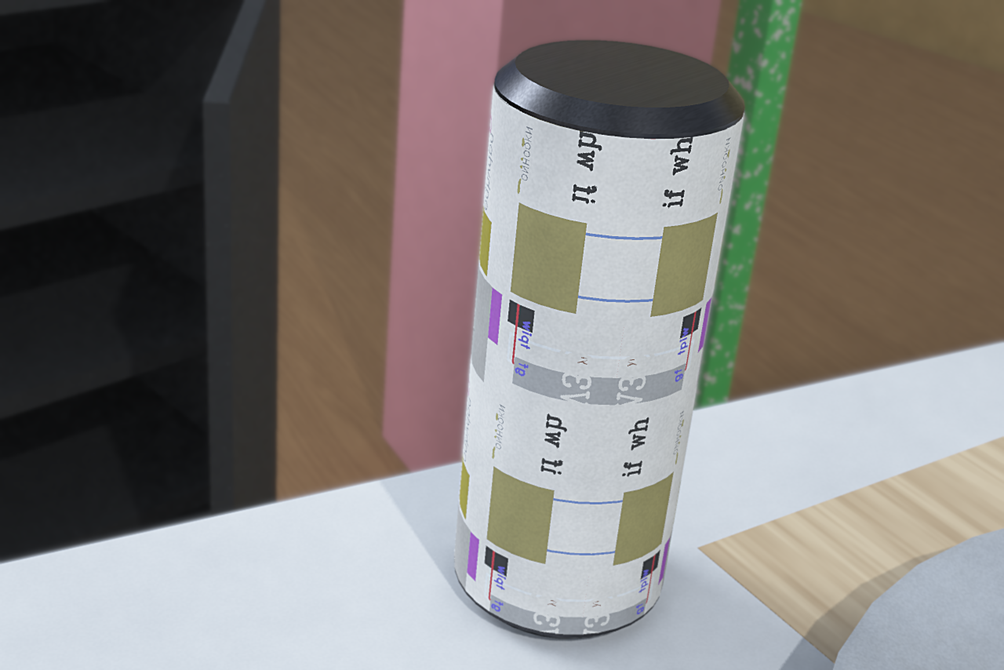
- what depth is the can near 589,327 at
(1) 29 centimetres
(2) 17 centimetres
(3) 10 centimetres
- 1
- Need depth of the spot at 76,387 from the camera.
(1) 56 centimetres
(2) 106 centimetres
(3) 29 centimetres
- 2
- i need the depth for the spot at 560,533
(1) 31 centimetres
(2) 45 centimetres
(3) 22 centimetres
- 1
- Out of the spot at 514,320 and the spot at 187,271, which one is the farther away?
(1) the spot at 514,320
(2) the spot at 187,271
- 2
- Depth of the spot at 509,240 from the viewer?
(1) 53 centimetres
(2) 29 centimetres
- 2
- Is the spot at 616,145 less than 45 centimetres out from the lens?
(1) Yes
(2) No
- 1
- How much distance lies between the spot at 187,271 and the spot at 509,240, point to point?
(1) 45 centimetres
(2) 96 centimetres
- 2
